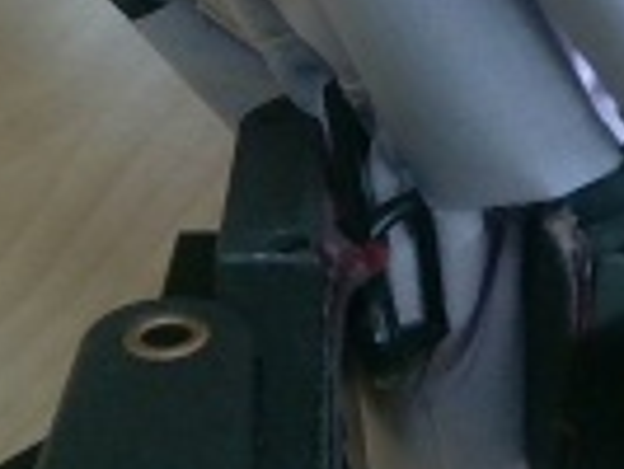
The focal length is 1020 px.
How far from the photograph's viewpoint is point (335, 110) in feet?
0.295

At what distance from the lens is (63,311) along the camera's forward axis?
20.1cm

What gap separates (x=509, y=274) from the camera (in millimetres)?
90

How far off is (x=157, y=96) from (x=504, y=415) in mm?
145

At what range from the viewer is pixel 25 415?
7.61 inches

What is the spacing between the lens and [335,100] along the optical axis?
3.53 inches

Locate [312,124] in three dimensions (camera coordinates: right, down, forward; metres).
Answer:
(0.000, -0.010, 0.095)

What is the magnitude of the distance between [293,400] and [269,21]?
0.107 ft

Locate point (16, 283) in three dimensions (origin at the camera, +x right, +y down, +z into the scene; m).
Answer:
(-0.058, 0.009, 0.200)

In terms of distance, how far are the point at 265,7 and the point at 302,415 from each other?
0.035 meters

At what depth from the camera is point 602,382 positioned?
0.081m

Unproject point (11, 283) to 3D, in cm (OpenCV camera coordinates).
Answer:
(-5.8, 0.9, 20.0)

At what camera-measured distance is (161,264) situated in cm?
20.9

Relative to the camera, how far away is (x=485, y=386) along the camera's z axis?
3.60 inches

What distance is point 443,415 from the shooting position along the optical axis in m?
0.092

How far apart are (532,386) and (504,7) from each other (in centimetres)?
3.4
